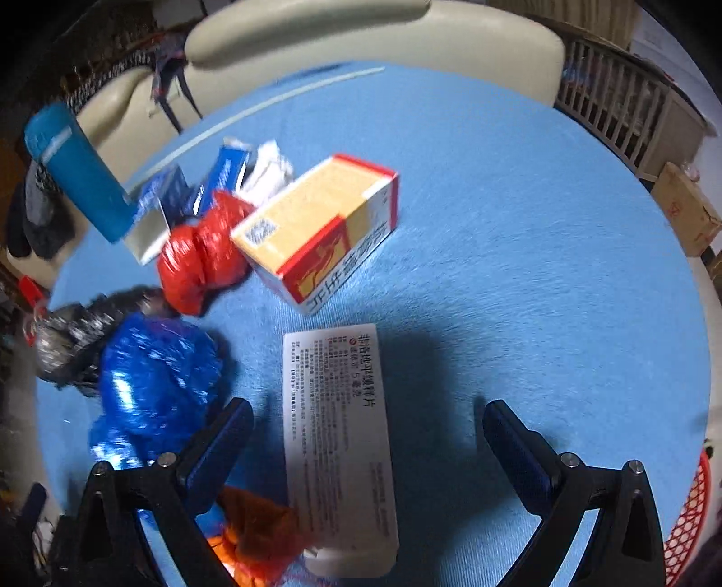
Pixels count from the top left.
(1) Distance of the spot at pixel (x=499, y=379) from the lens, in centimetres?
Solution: I'd say 12.3 centimetres.
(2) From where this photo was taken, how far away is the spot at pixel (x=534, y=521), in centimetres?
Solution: About 8.8 centimetres from the camera.
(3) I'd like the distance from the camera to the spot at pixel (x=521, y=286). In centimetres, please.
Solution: 14.3 centimetres.
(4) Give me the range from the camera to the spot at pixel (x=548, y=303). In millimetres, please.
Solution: 137 millimetres or so.
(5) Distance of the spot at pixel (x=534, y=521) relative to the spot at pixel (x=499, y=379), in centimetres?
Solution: I'd say 7.9 centimetres.
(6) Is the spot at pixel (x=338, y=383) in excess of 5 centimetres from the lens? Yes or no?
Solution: yes
